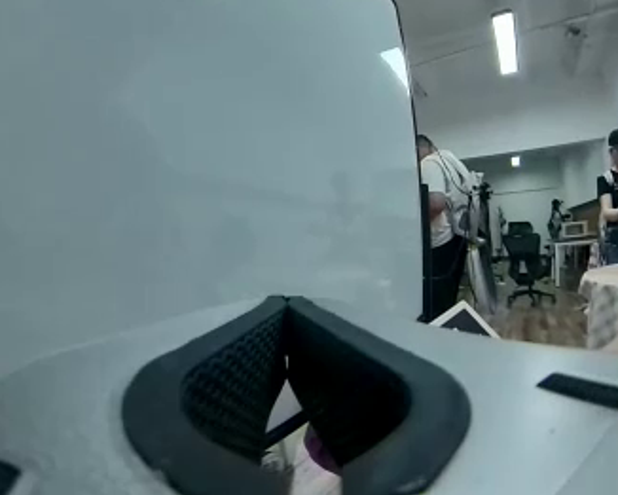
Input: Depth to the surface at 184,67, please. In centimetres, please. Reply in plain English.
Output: From where the picture was taken, the surface at 184,67 is about 16.8cm away.
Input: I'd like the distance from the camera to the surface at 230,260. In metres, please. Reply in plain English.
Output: Relative to the camera, the surface at 230,260 sits at a depth of 0.226m.
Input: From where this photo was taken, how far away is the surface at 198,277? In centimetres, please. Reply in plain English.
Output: From the viewpoint of this photo, the surface at 198,277 is 20.3cm away.
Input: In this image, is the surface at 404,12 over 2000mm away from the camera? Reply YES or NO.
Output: YES.
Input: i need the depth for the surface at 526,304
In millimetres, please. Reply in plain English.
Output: The depth of the surface at 526,304 is 3489mm.
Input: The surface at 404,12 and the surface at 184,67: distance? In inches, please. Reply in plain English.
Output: The actual distance between the surface at 404,12 and the surface at 184,67 is close to 140.5in.
